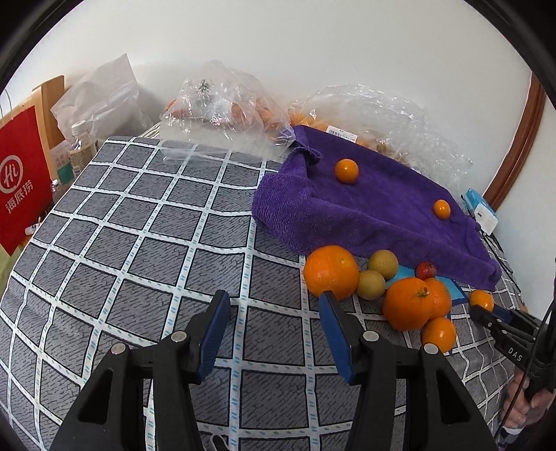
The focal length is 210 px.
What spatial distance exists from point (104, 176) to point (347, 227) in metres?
0.242

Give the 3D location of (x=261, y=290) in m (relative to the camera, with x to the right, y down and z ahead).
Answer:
(-0.008, 0.032, 0.135)

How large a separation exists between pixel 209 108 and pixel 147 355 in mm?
291

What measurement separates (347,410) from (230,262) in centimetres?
12.3

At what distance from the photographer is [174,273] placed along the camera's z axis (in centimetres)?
12.8

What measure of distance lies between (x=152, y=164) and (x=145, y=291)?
146mm

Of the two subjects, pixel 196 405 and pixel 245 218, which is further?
pixel 245 218

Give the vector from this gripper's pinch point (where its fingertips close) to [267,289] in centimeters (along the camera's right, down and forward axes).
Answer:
(-0.5, -0.3, 0.6)

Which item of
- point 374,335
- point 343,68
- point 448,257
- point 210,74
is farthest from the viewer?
point 343,68

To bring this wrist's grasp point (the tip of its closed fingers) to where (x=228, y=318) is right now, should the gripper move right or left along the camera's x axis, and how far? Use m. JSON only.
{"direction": "left", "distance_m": 0.026}

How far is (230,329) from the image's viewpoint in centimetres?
11.2

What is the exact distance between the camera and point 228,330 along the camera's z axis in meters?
0.111

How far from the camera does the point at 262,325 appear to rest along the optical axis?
4.68 inches

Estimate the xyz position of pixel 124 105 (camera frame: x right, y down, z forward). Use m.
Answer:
(-0.294, -0.265, 0.275)

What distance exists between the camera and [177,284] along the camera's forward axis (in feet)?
0.404

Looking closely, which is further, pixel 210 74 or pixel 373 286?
pixel 210 74

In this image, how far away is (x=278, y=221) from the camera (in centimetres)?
14.6

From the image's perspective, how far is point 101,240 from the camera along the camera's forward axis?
123 mm

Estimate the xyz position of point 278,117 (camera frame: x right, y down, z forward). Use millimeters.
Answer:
(6, -178, 272)

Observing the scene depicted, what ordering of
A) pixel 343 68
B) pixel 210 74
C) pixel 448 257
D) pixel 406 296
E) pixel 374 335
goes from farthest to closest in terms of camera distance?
pixel 343 68 > pixel 210 74 > pixel 448 257 > pixel 406 296 > pixel 374 335

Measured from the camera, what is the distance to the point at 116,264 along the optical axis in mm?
116

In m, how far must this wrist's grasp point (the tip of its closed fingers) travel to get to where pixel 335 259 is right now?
0.045

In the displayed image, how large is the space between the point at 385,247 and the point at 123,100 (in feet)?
1.604

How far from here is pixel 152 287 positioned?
11.7 cm

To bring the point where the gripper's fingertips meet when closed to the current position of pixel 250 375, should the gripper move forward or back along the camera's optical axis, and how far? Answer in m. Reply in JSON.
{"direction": "back", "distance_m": 0.034}

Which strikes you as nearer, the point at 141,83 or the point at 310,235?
the point at 310,235

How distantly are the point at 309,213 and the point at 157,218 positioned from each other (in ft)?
0.389
